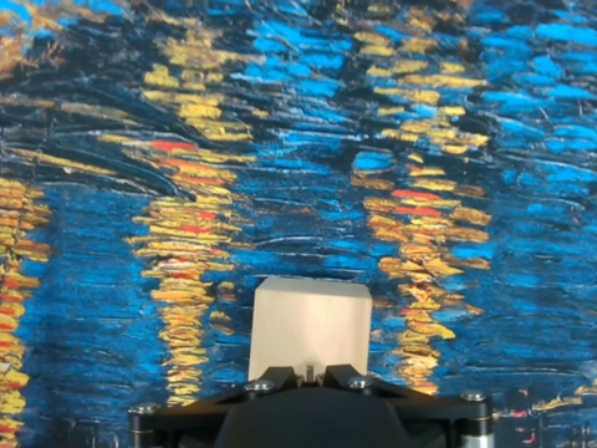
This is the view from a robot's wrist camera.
How far is the spot at (83, 428) from the spot at (593, 418)? Report lengths in cm. A rough figure will do.
31

How far is the spot at (179, 30) from the spot at (285, 115)? Report lengths in cm. A rough figure will do.
8

How far is the spot at (332, 199) from the spot at (295, 276)? Report lengths in cm. A rough figure will do.
5

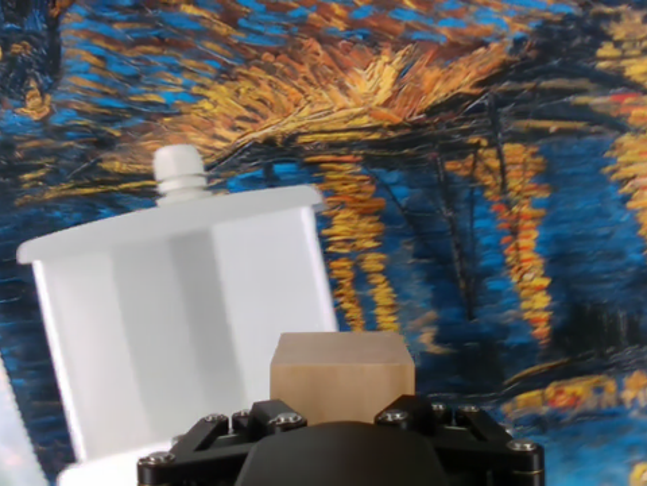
How far is the spot at (188, 245) from the spot at (179, 416)? Report lengths in cm. A rough figure will do.
12

How far is the spot at (626, 400) from the spot at (461, 230)? Report lengths in cm. A rough figure will do.
20

How far is the spot at (476, 145) from the spot at (487, 170)? Report lengths in cm. A rough figure will do.
2

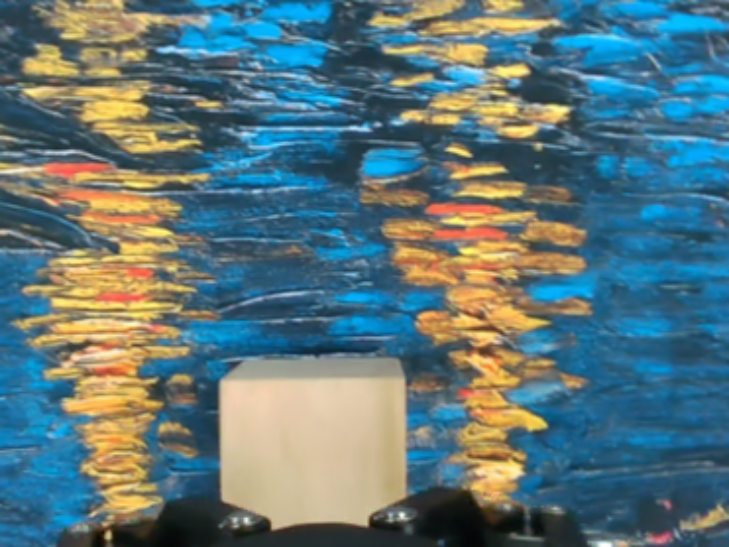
How far is the spot at (8, 441) from the spot at (447, 239)? Report lengths in cm. A rough figure will do.
18

How far is the spot at (657, 341) from the spot at (254, 420)? Report lengths in cm. A rough figure will do.
16

How far is the spot at (610, 514) from the spot at (77, 58)? Report lengths in cm. A rough figure will do.
26

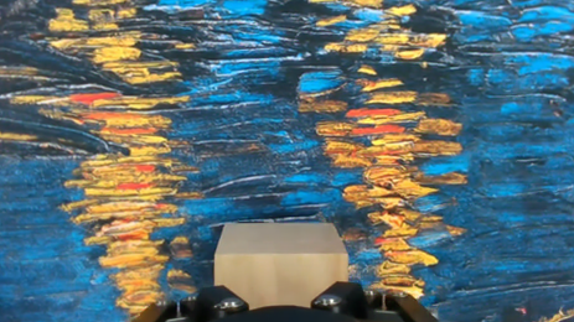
How far is the spot at (367, 213) from the spot at (304, 34)? Report lengths in cm. A rough figure will do.
10

How far is the spot at (29, 185) from the spot at (24, 147)? Report lengths in cm. A rough figure will do.
2

How far is the spot at (558, 217) from the spot at (508, 102)? Report lengths in cm. A rough figure will do.
7

